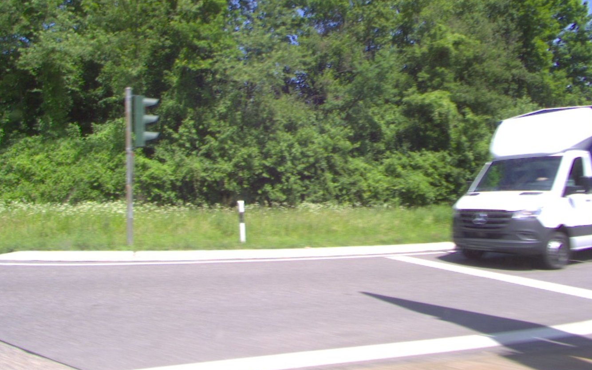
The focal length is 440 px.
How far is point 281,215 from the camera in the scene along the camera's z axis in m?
17.5

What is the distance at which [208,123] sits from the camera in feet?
67.9

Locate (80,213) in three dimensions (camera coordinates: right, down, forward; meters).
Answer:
(-6.87, 0.88, 13.72)

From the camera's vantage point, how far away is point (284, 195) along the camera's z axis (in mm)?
21318

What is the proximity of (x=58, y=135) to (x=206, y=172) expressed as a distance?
769cm

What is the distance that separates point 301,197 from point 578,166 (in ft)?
48.3

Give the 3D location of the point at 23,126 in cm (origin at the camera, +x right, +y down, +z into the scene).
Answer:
(-1415, -292, 2219)

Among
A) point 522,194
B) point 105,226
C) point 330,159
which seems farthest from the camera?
point 330,159

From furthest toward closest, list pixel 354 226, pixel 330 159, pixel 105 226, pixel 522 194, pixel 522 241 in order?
pixel 330 159 > pixel 354 226 > pixel 105 226 > pixel 522 194 > pixel 522 241

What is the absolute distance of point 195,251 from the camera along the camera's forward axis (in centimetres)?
947

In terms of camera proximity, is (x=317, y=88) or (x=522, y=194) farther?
(x=317, y=88)

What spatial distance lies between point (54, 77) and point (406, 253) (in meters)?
19.1

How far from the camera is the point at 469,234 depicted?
8.79m

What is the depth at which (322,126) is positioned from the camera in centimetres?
2502

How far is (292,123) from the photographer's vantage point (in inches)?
922

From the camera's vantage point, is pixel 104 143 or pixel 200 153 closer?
pixel 200 153

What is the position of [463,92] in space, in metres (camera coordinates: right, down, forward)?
(11.50, -6.14, 30.29)

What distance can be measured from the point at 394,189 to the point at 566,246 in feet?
49.3

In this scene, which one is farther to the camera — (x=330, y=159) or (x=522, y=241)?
(x=330, y=159)

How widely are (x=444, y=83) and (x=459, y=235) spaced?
2187cm

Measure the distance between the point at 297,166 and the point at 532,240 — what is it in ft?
48.8

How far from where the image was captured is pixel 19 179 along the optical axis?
63.5ft

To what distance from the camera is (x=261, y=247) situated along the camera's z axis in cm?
999
